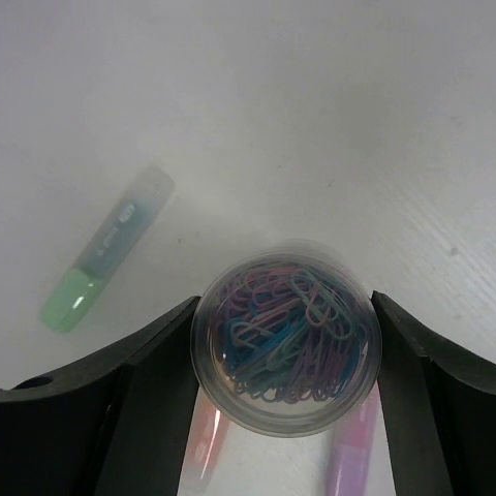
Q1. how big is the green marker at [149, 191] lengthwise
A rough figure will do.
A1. 12 cm

